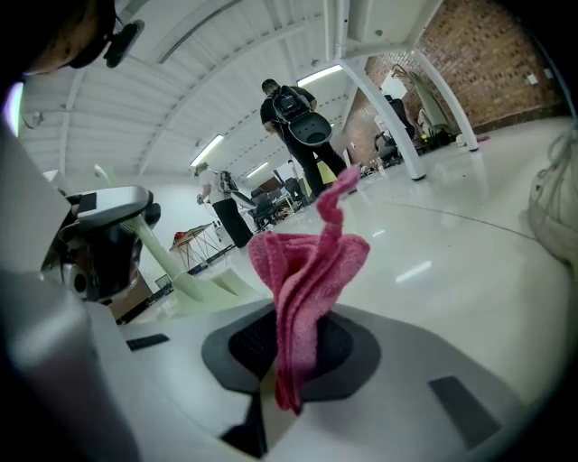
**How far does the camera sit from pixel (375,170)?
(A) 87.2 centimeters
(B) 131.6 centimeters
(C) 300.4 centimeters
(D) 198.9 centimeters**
C

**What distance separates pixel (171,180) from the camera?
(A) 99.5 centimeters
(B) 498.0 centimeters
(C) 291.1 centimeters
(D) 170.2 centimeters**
C

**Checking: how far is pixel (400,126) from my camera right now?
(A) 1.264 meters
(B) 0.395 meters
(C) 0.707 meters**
B

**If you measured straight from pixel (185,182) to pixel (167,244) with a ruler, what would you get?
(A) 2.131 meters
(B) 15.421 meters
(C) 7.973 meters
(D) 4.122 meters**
A

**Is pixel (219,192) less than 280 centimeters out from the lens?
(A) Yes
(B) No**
A

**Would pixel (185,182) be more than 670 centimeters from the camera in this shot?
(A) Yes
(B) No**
B

